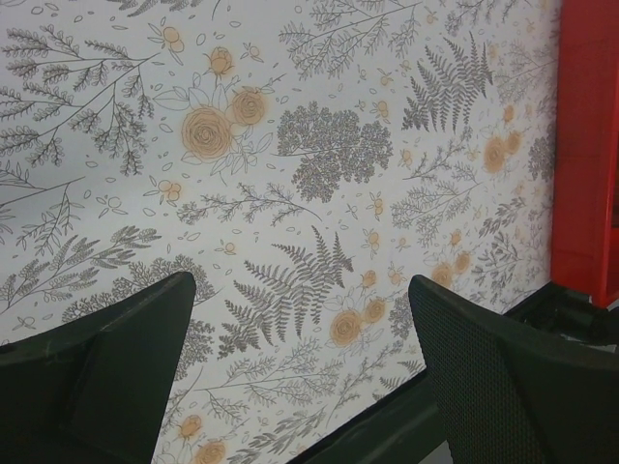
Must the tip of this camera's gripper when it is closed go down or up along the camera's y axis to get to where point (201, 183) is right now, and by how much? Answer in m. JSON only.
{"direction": "up", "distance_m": 0.059}

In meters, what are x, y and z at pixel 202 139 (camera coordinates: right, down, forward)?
(-0.076, -0.074, 0.291)

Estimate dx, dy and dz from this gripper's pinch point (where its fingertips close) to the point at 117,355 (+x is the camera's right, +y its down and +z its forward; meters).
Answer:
(-0.043, 0.011, -0.060)

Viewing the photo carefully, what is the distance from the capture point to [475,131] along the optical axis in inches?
17.67

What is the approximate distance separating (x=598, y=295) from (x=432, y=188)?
1.059 ft

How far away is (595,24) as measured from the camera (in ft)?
1.52

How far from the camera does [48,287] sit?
25.6 centimetres

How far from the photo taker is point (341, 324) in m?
0.40

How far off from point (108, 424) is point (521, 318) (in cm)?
63.2

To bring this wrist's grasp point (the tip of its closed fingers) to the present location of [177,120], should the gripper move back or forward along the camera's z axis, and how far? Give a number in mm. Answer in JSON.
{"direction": "forward", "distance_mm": 129}

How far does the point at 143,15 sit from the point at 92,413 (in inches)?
10.45

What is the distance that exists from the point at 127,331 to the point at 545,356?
0.09m

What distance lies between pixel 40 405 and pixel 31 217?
0.744 feet

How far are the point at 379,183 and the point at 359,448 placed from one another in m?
0.31

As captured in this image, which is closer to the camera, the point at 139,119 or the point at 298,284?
the point at 139,119

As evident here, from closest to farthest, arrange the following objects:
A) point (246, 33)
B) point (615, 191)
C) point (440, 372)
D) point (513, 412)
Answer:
point (513, 412)
point (440, 372)
point (246, 33)
point (615, 191)

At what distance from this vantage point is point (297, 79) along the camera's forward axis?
32.2 centimetres

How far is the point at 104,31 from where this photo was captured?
24.6 centimetres

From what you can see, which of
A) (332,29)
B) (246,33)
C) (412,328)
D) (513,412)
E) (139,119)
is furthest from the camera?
(412,328)

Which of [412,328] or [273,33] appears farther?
[412,328]

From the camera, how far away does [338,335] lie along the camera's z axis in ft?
1.30

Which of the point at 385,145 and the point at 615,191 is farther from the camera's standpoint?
the point at 615,191

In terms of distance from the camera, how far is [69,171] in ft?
0.82

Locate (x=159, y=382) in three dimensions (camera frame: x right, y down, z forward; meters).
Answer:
(-0.044, 0.045, 0.116)

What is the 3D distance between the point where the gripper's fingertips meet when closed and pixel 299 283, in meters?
0.21

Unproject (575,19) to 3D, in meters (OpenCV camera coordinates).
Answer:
(0.351, -0.276, 0.481)

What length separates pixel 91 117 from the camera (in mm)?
251
